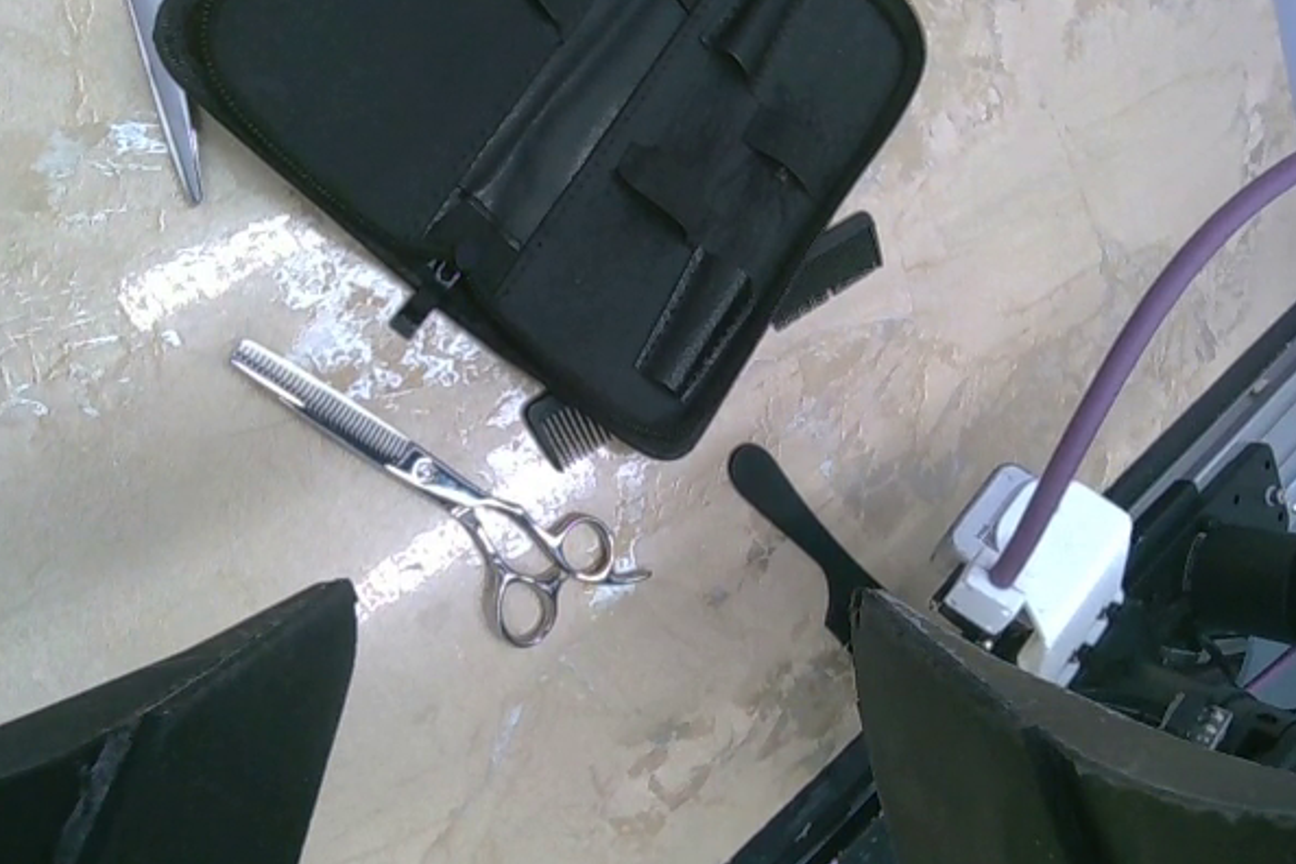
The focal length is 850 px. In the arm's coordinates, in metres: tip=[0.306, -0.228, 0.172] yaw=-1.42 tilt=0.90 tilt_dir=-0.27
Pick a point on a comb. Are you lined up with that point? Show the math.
Comb: at (568, 435)
Going straight down, the gripper lands at: (402, 509)
Error right in the image ≈ 0.060 m
Error up in the image ≈ 0.025 m
Image right, in the arm's axes = (cos(yaw), sin(yaw)) = (cos(-1.42), sin(-1.42)) = (0.150, -0.989)
Image up, in the arm's axes = (-sin(yaw), cos(yaw)) = (0.989, 0.150)
Move = error right × image right + error up × image up = 0.060 × (0.150, -0.989) + 0.025 × (0.989, 0.150) = (0.034, -0.056) m
Target = tip + move = (0.306, -0.228) + (0.034, -0.056) = (0.340, -0.284) m
Distance to move = √(0.034² + (-0.056)²) = 0.066 m
Lined up (within 0.02 m)? 0.066 ≥ 0.02, so no
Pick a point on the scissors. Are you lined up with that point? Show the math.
Scissors: at (334, 413)
Going straight down, the gripper lands at: (402, 509)
Error right in the image ≈ -0.022 m
Error up in the image ≈ 0.033 m
Image right, in the arm's axes = (cos(yaw), sin(yaw)) = (cos(-1.42), sin(-1.42)) = (0.150, -0.989)
Image up, in the arm's axes = (-sin(yaw), cos(yaw)) = (0.989, 0.150)
Move = error right × image right + error up × image up = -0.022 × (0.150, -0.989) + 0.033 × (0.989, 0.150) = (0.029, 0.027) m
Target = tip + move = (0.306, -0.228) + (0.029, 0.027) = (0.335, -0.201) m
Distance to move = √(0.029² + 0.027²) = 0.040 m
Lined up (within 0.02 m)? 0.040 ≥ 0.02, so no
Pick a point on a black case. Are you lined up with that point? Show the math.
Black case: at (596, 136)
Going straight down, the gripper lands at: (402, 509)
Error right in the image ≈ 0.066 m
Error up in the image ≈ 0.132 m
Image right, in the arm's axes = (cos(yaw), sin(yaw)) = (cos(-1.42), sin(-1.42)) = (0.150, -0.989)
Image up, in the arm's axes = (-sin(yaw), cos(yaw)) = (0.989, 0.150)
Move = error right × image right + error up × image up = 0.066 × (0.150, -0.989) + 0.132 × (0.989, 0.150) = (0.140, -0.045) m
Target = tip + move = (0.306, -0.228) + (0.140, -0.045) = (0.446, -0.273) m
Distance to move = √(0.140² + (-0.045)²) = 0.147 m
Lined up (within 0.02 m)? 0.147 ≥ 0.02, so no
